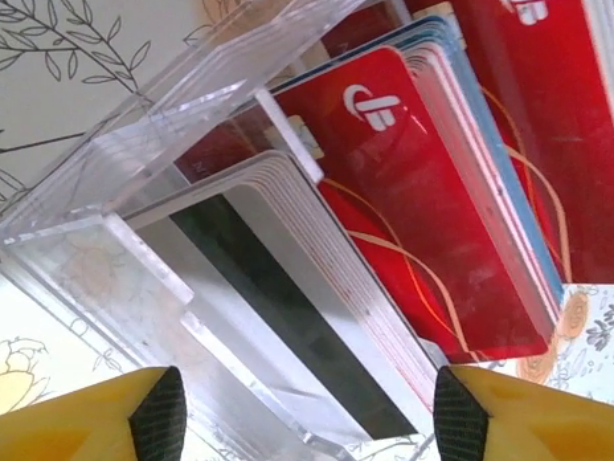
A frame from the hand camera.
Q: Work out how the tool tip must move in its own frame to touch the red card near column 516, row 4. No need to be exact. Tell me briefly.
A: 39 mm to the right, 63 mm up and 35 mm forward.
